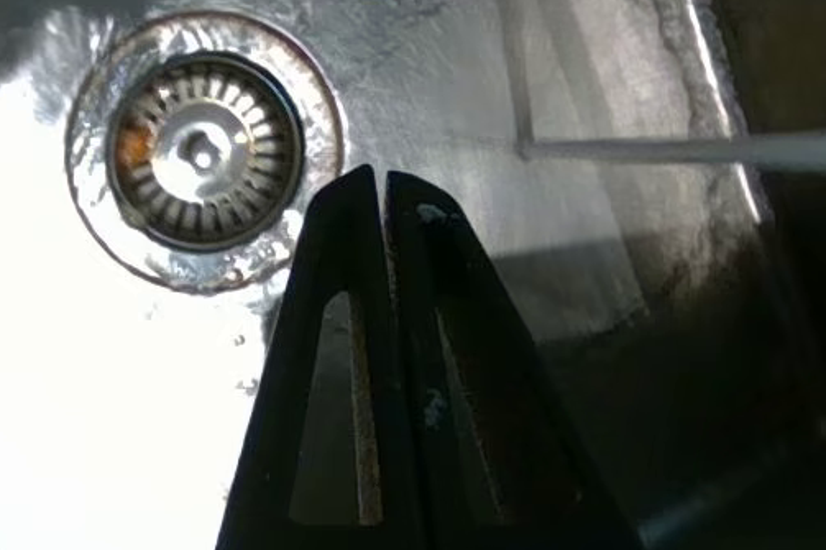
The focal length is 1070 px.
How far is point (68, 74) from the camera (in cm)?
42.4
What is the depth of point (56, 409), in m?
0.45
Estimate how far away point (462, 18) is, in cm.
46.0
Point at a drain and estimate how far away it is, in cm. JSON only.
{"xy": [204, 119], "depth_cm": 44.2}
